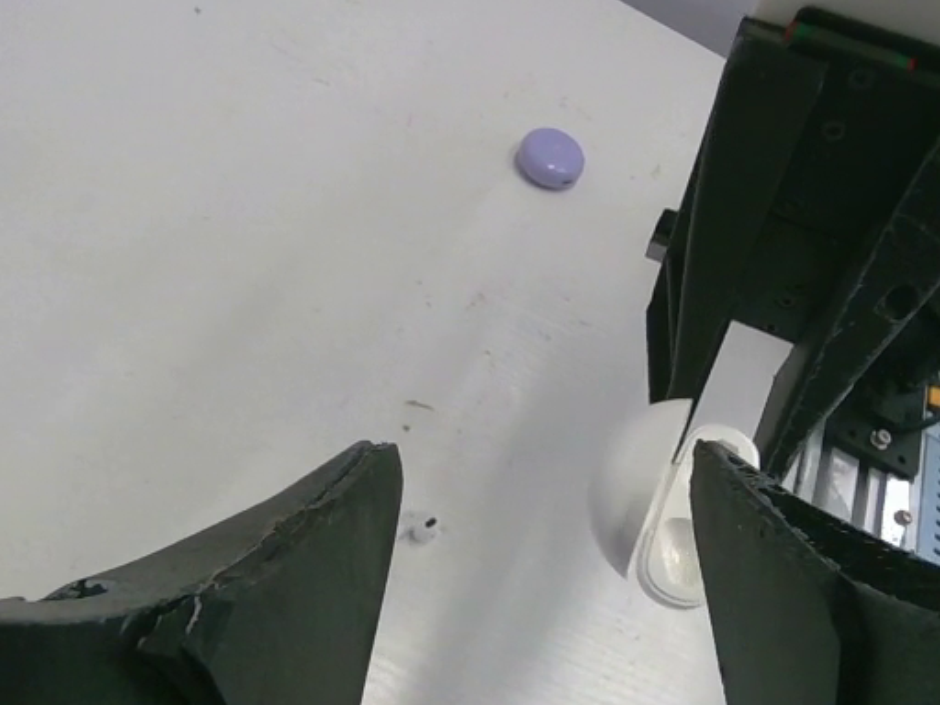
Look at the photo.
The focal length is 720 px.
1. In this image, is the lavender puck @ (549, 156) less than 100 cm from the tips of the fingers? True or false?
true
